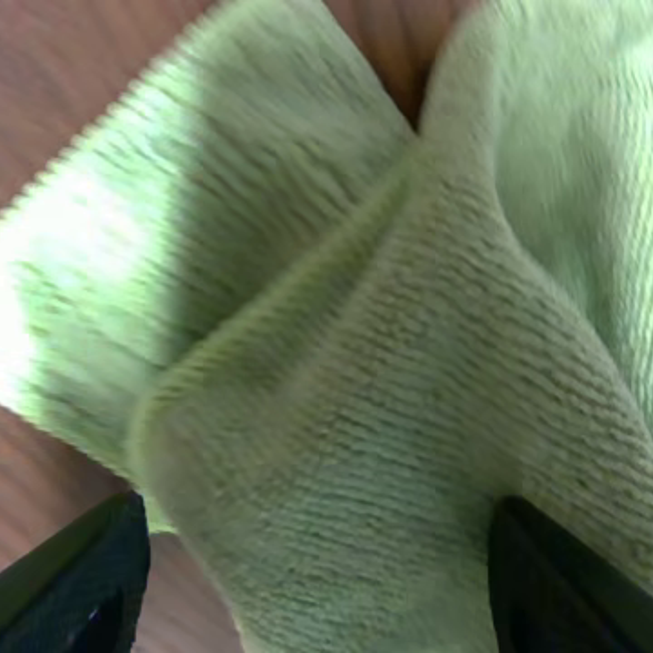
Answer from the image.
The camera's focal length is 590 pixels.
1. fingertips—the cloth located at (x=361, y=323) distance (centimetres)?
The cloth located at (x=361, y=323) is 3.7 centimetres away.
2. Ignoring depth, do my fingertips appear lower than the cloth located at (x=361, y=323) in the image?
Yes.
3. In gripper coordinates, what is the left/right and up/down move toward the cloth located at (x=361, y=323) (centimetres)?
Move 0.8 centimetres to the right and 2.8 centimetres up.
